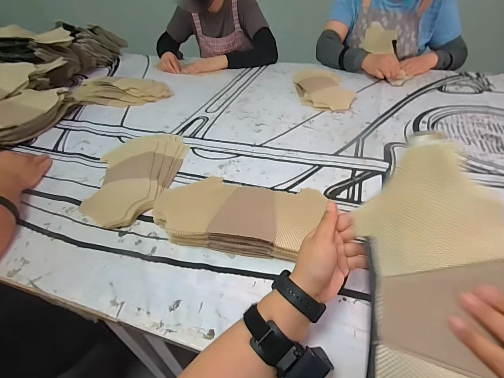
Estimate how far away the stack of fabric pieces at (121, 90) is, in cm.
101.7
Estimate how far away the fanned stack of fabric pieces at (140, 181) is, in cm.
67.6
